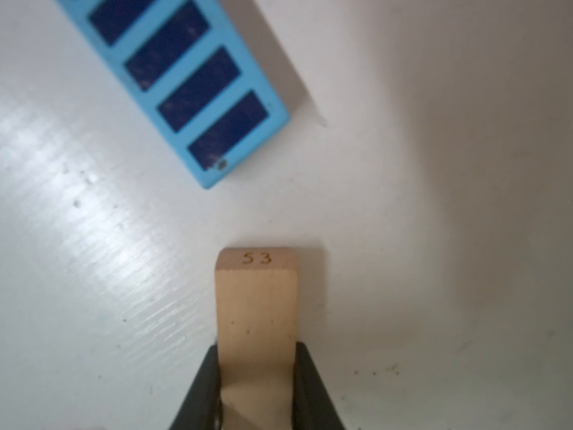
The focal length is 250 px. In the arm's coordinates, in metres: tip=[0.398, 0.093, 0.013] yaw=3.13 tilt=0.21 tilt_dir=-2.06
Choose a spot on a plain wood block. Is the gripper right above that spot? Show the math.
Plain wood block: pixel (255, 301)
Going straight down, the gripper lands at: (250, 362)
Offset right in the picture ≈ 0.000 m
Offset up in the picture ≈ 0.033 m
Picture right, in the arm's axes = (cos(yaw), sin(yaw)) = (cos(3.13), sin(3.13)) = (-1.000, 0.012)
Picture up, in the arm's axes = (-sin(yaw), cos(yaw)) = (-0.012, -1.000)
Move = offset right * picture right + offset up * picture up = 0.000 * (-1.000, 0.012) + 0.033 * (-0.012, -1.000) = (0.000, -0.033) m
Goal = tip + move = (0.398, 0.093) + (0.000, -0.033) = (0.398, 0.060) m
Length of the move = sqrt(0.000^2 + (-0.033)^2) = 0.033 m
Lined up (within 0.02 m)? 0.033 >= 0.02, so no
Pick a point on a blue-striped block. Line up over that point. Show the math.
Blue-striped block: pixel (193, 88)
Going straight down, the gripper lands at: (250, 362)
Offset right in the picture ≈ -0.016 m
Offset up in the picture ≈ 0.086 m
Picture right, in the arm's axes = (cos(yaw), sin(yaw)) = (cos(3.13), sin(3.13)) = (-1.000, 0.012)
Picture up, in the arm's axes = (-sin(yaw), cos(yaw)) = (-0.012, -1.000)
Move = offset right * picture right + offset up * picture up = -0.016 * (-1.000, 0.012) + 0.086 * (-0.012, -1.000) = (0.015, -0.086) m
Goal = tip + move = (0.398, 0.093) + (0.015, -0.086) = (0.413, 0.007) m
Length of the move = sqrt(0.015^2 + (-0.086)^2) = 0.087 m
Lined up to begin with (within 0.02 m)? 0.087 >= 0.02, so no
